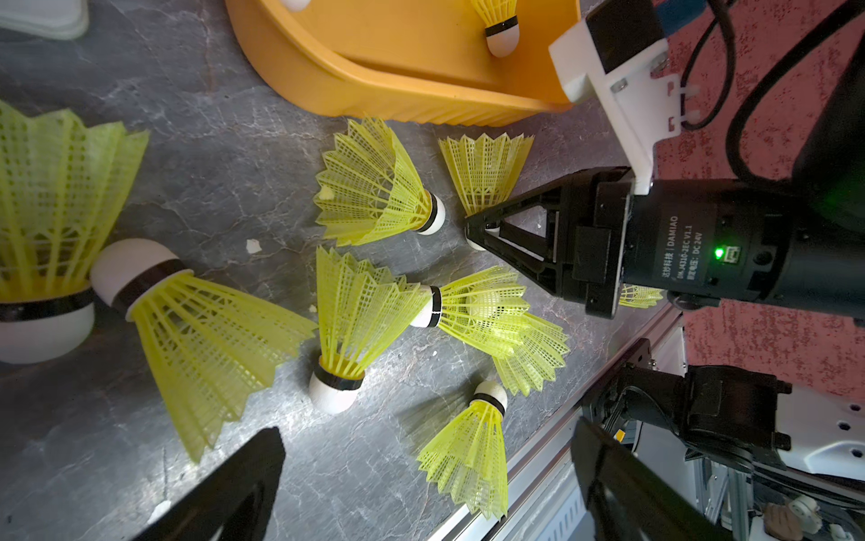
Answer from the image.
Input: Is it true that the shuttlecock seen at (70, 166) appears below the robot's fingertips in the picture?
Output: no
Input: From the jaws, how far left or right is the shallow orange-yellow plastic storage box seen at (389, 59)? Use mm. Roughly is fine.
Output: 26 mm left
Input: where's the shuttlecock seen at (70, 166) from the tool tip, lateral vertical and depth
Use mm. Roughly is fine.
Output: 104 mm left, 73 mm up and 29 mm forward
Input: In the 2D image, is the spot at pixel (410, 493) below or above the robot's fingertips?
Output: below
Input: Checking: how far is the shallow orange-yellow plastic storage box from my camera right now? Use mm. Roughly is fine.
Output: 201 mm
